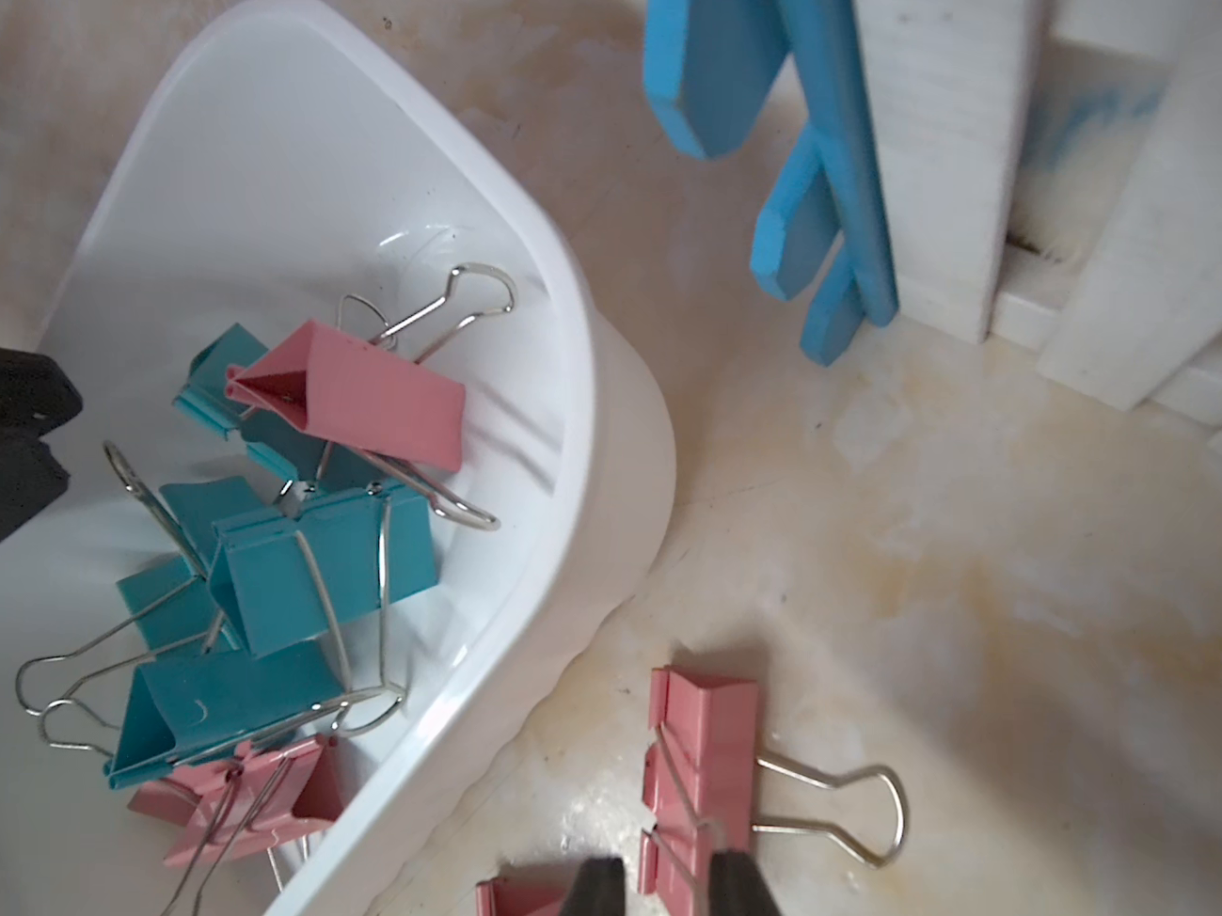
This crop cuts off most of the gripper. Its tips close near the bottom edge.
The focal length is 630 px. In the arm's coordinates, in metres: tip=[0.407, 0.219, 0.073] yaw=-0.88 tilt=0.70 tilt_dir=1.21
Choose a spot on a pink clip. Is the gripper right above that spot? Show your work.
Pink clip: at (703, 762)
Spot straight below the gripper: (747, 819)
Offset right in the picture ≈ -0.007 m
Offset up in the picture ≈ 0.014 m
Picture right, in the arm's axes = (cos(yaw), sin(yaw)) = (cos(-0.88), sin(-0.88)) = (0.637, -0.771)
Picture up, in the arm's axes = (-sin(yaw), cos(yaw)) = (0.771, 0.637)
Move = offset right × picture right + offset up × picture up = -0.007 × (0.637, -0.771) + 0.014 × (0.771, 0.637) = (0.006, 0.014) m
Goal = tip + move = (0.407, 0.219) + (0.006, 0.014) = (0.413, 0.233) m
Distance to move = √(0.006² + 0.014²) = 0.015 m
Lined up (within 0.02 m)? 0.015 < 0.02, so yes
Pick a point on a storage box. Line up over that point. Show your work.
Storage box: at (581, 400)
Spot straight below the gripper: (747, 819)
Offset right in the picture ≈ -0.011 m
Offset up in the picture ≈ 0.074 m
Picture right, in the arm's axes = (cos(yaw), sin(yaw)) = (cos(-0.88), sin(-0.88)) = (0.637, -0.771)
Picture up, in the arm's axes = (-sin(yaw), cos(yaw)) = (0.771, 0.637)
Move = offset right × picture right + offset up × picture up = -0.011 × (0.637, -0.771) + 0.074 × (0.771, 0.637) = (0.050, 0.056) m
Goal = tip + move = (0.407, 0.219) + (0.050, 0.056) = (0.457, 0.275) m
Distance to move = √(0.050² + 0.056²) = 0.075 m
Lined up already (within 0.02 m)? 0.075 ≥ 0.02, so no
